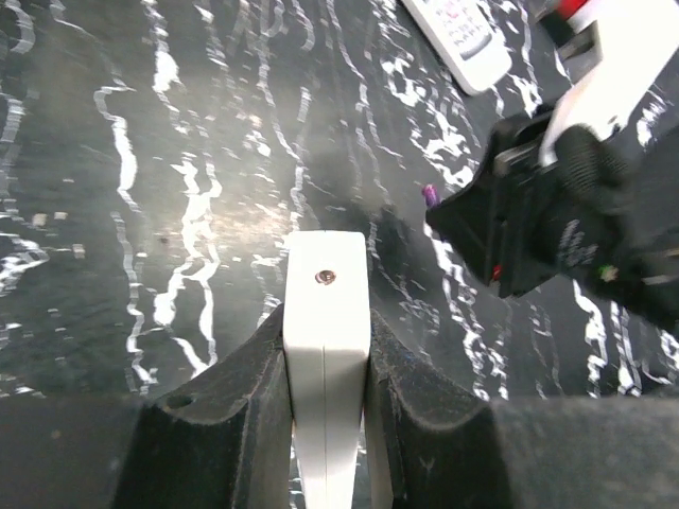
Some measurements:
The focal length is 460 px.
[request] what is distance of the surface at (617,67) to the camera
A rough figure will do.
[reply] 19 cm
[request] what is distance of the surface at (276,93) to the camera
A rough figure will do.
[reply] 34 cm
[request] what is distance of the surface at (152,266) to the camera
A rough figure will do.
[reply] 30 cm
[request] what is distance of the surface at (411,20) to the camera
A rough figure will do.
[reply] 39 cm
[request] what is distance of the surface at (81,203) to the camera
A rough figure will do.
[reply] 29 cm
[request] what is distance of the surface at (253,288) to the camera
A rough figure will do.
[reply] 32 cm
